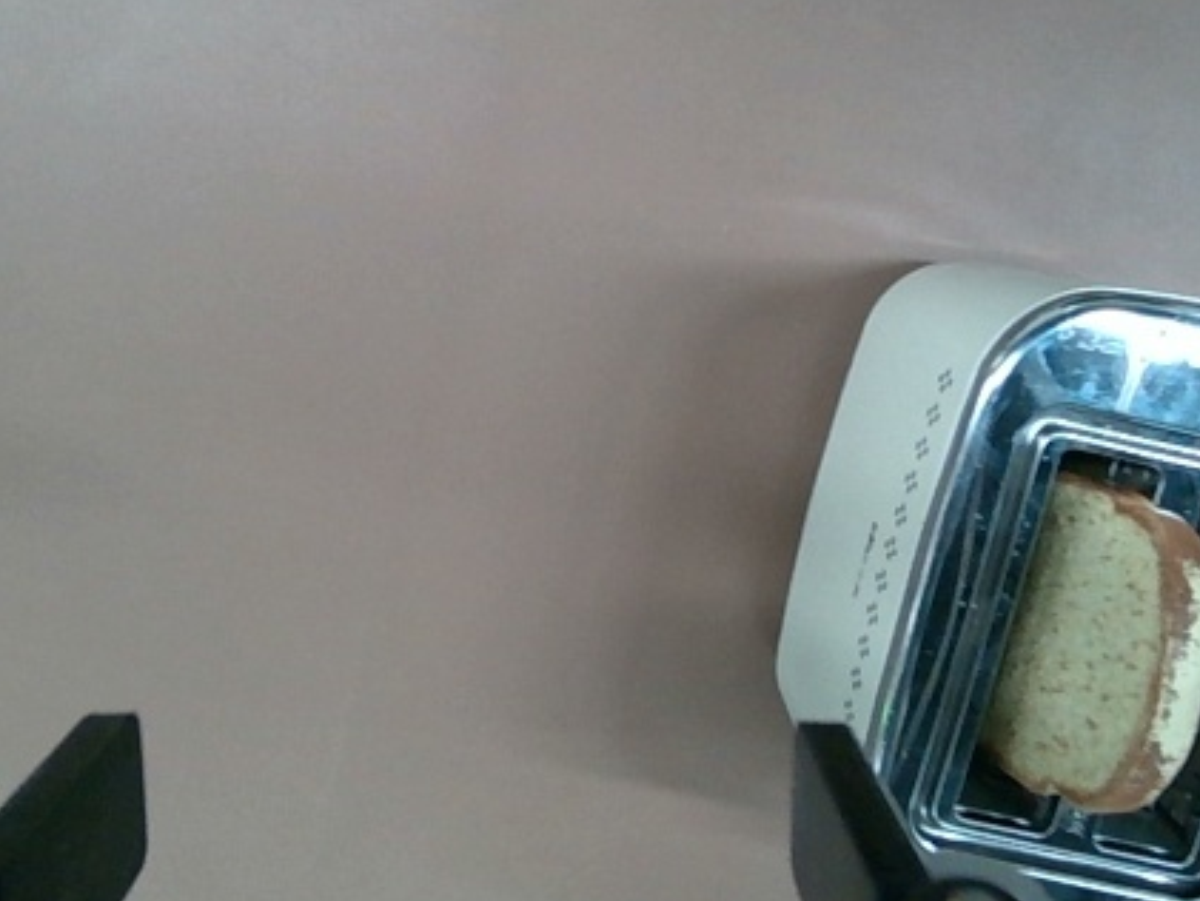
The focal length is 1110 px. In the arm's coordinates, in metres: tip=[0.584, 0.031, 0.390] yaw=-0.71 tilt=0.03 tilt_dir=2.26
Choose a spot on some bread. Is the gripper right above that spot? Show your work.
Bread: pixel (1093, 722)
Going straight down, the gripper lands at: (545, 377)
Offset right in the picture ≈ 0.181 m
Offset up in the picture ≈ -0.087 m
Picture right, in the arm's axes = (cos(yaw), sin(yaw)) = (cos(-0.71), sin(-0.71)) = (0.758, -0.652)
Picture up, in the arm's axes = (-sin(yaw), cos(yaw)) = (0.652, 0.758)
Move = offset right * picture right + offset up * picture up = 0.181 * (0.758, -0.652) + (-0.087) * (0.652, 0.758) = (0.080, -0.184) m
Goal = tip + move = (0.584, 0.031) + (0.080, -0.184) = (0.664, -0.153) m
Length of the move = sqrt(0.080^2 + (-0.184)^2) = 0.201 m
Lined up (within 0.02 m)? 0.201 >= 0.02, so no
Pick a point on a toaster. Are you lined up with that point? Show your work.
Toaster: pixel (996, 380)
Going straight down, the gripper lands at: (545, 377)
Offset right in the picture ≈ 0.157 m
Offset up in the picture ≈ 0.021 m
Picture right, in the arm's axes = (cos(yaw), sin(yaw)) = (cos(-0.71), sin(-0.71)) = (0.758, -0.652)
Picture up, in the arm's axes = (-sin(yaw), cos(yaw)) = (0.652, 0.758)
Move = offset right * picture right + offset up * picture up = 0.157 * (0.758, -0.652) + 0.021 * (0.652, 0.758) = (0.133, -0.086) m
Goal = tip + move = (0.584, 0.031) + (0.133, -0.086) = (0.717, -0.055) m
Length of the move = sqrt(0.133^2 + (-0.086)^2) = 0.158 m
Lined up (within 0.02 m)? 0.158 >= 0.02, so no
